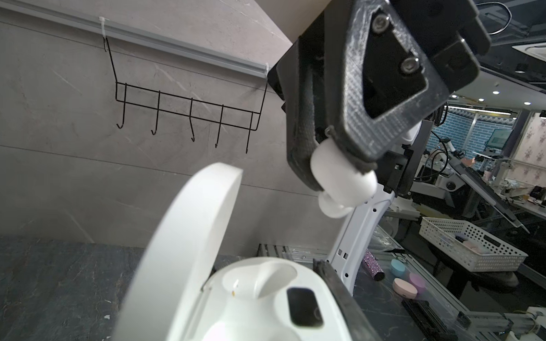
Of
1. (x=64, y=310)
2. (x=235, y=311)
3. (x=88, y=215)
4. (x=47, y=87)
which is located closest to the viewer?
(x=235, y=311)

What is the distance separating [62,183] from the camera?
568 mm

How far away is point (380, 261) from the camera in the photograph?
0.815 metres

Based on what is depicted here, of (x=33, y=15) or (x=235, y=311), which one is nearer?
(x=235, y=311)

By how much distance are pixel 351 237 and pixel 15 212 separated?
0.789 metres

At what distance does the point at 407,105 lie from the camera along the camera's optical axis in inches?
3.42

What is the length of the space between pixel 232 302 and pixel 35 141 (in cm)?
71.9

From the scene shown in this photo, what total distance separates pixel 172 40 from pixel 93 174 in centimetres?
37.3

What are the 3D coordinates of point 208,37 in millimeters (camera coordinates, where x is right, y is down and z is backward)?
(-155, -298, -520)

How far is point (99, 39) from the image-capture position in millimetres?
480

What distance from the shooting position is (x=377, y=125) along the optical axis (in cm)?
7.3

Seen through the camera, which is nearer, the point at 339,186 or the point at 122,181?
the point at 339,186

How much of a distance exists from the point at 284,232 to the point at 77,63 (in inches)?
26.54

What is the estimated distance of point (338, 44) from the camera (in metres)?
0.081

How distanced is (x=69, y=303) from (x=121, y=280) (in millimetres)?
86

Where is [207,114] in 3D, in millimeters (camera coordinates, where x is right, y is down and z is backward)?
(-167, -135, -575)

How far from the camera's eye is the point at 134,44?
0.495 meters

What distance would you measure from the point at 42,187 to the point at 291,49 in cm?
73.8

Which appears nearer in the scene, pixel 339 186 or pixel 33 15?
pixel 339 186

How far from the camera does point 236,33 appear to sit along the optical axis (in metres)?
0.529

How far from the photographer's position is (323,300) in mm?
71

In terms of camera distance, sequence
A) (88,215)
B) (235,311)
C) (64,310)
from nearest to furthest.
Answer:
(235,311) < (64,310) < (88,215)

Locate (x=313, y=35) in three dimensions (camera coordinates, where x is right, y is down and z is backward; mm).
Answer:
(21, -65, -113)
